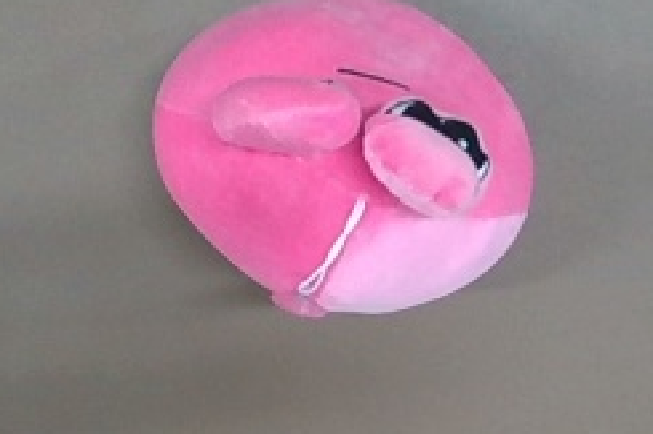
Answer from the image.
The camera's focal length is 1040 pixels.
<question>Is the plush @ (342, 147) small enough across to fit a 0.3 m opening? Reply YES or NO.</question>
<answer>YES.</answer>
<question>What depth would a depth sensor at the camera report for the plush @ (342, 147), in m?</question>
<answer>0.438 m.</answer>
